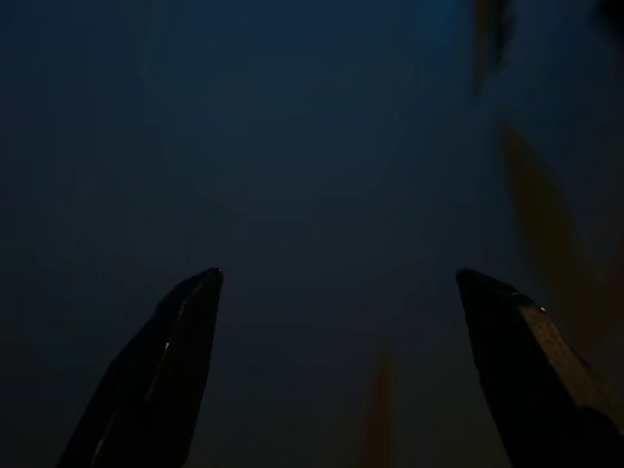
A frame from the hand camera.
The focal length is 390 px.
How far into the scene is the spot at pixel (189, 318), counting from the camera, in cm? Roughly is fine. Roughly 8 cm.
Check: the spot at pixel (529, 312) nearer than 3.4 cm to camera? No.
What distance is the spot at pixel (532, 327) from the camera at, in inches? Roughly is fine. Roughly 3 in.
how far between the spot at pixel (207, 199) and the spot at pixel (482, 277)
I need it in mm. Roughly 84 mm.
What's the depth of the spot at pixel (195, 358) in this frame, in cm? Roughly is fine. Roughly 9 cm.
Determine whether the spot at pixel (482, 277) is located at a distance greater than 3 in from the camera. Yes.
